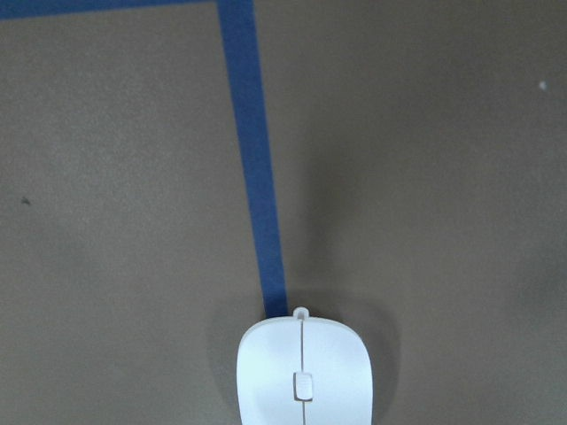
Prompt: From where this photo was taken, how far away is the surface at <455, 36>? Round it.
Response: 11cm

Prompt: I want to know how far the surface at <455, 36> is from the surface at <518, 302>. Round it.
Response: 11cm

Prompt: What is the distance between the camera and the surface at <482, 355>? Round it.
Response: 18cm

Prompt: Distance of the surface at <518, 302> from camera < 37cm? Answer yes or no.
Response: yes

